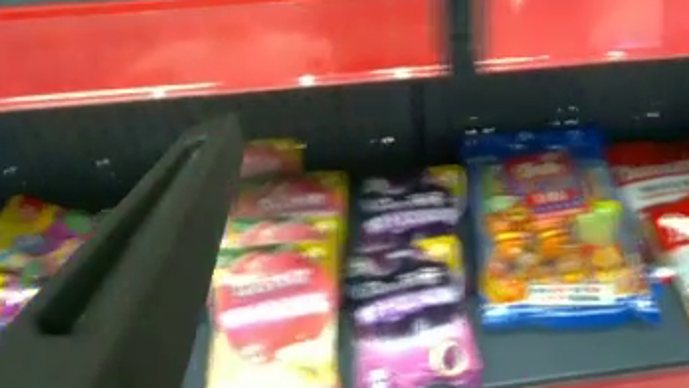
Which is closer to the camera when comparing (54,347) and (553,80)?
(54,347)

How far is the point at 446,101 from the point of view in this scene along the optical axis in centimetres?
68.8

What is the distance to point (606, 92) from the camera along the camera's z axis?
2.244 feet

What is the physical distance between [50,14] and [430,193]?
0.472 metres

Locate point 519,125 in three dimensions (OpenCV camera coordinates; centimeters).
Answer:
(19.8, -7.6, 71.2)

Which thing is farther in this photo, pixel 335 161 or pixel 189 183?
pixel 335 161

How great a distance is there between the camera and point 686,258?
591 mm

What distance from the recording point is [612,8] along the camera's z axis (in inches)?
10.16

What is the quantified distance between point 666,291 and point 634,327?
53 millimetres

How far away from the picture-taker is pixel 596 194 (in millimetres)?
646

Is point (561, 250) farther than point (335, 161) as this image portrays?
No

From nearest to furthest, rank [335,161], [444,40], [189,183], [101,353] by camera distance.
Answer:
[101,353], [189,183], [444,40], [335,161]

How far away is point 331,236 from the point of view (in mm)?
659

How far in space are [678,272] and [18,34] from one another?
0.566 m

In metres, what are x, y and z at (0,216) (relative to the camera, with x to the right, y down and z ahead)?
(-0.350, 0.023, 0.745)

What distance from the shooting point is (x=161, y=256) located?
97 millimetres

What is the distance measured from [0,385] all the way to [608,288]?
0.579 metres

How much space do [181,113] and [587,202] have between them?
1.408 ft

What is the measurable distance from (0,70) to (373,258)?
1.392ft

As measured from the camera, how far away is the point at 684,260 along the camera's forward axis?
59.0cm

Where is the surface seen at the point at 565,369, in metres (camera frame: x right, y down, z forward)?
(0.198, 0.157, 0.566)

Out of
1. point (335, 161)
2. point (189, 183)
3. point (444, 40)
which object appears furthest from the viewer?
point (335, 161)

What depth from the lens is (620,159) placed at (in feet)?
2.328
